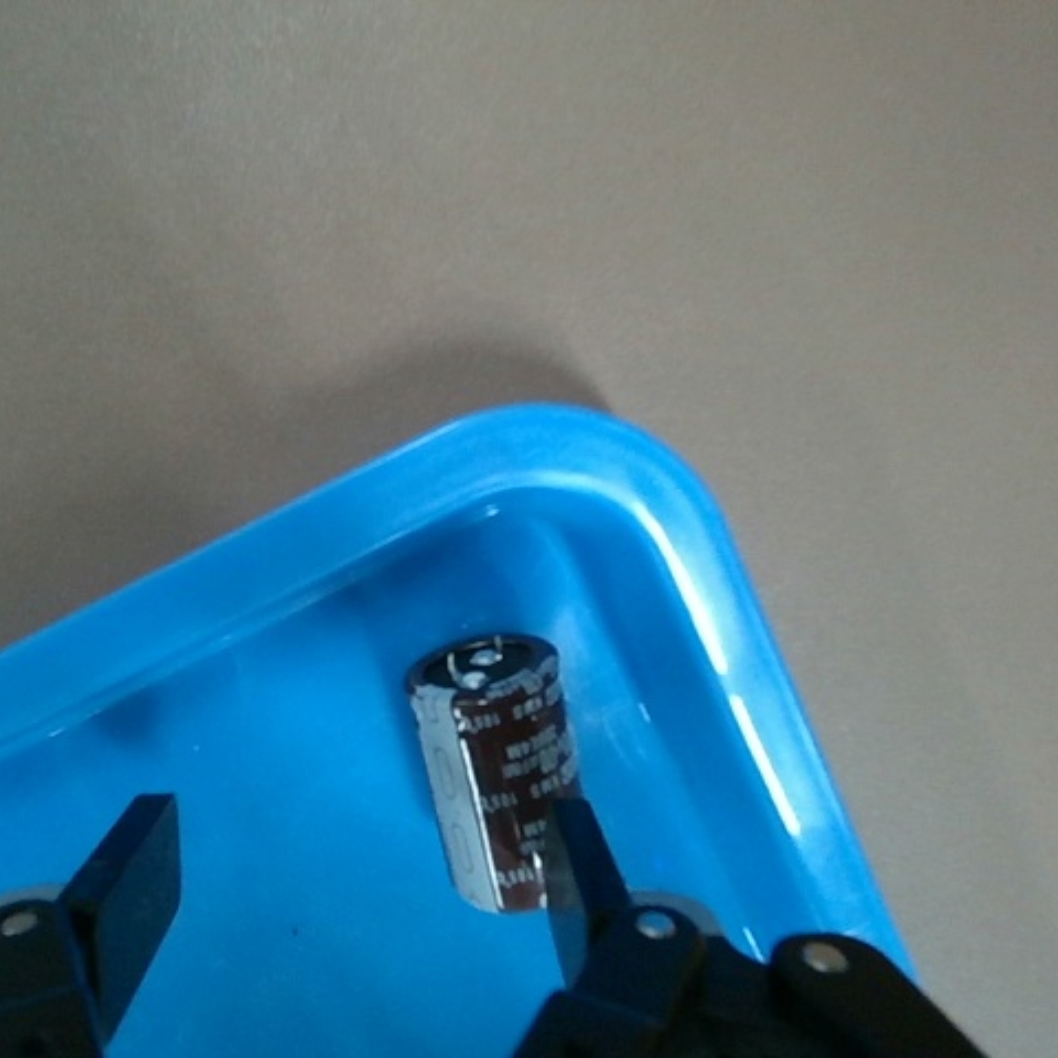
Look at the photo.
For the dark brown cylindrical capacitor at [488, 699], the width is 2.7 centimetres.
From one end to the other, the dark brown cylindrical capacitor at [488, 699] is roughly 5.2 centimetres.
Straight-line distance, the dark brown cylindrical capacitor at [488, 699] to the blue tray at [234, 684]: 5.8 centimetres.
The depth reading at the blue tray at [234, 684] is 17.9 centimetres.
